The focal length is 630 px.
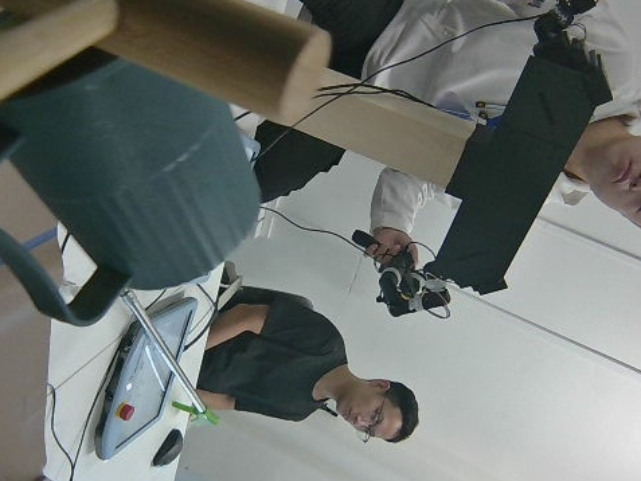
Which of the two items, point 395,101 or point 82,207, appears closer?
point 82,207

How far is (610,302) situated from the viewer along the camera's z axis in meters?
2.441

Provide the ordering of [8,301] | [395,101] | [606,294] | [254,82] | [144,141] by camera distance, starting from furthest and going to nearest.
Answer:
[606,294] > [395,101] > [8,301] > [144,141] > [254,82]

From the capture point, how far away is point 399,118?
105.6cm

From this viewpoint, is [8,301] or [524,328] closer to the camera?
[8,301]

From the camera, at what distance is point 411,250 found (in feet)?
4.651

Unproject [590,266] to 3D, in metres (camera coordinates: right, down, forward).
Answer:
(1.022, 0.101, 2.423)

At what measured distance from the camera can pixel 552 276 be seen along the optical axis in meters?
2.490

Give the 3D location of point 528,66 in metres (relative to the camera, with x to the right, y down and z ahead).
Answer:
(0.308, -0.257, 0.953)

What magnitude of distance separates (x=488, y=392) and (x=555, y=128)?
2020 mm

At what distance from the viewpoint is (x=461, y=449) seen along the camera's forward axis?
2907mm

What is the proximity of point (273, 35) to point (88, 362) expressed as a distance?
3.111 ft

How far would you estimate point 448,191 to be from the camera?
1073mm

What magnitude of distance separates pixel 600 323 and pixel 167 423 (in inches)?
69.39

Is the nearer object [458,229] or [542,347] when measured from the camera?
[458,229]

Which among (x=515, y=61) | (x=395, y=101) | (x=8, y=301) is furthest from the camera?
(x=515, y=61)

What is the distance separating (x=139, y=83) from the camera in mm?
178

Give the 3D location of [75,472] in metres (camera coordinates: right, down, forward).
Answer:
(-0.447, 0.424, 1.108)

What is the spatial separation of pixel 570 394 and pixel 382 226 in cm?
158.4

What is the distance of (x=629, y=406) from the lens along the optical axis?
255.3 centimetres

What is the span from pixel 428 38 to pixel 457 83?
12.2 cm

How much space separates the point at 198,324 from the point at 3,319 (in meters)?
0.845

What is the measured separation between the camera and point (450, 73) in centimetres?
145.4
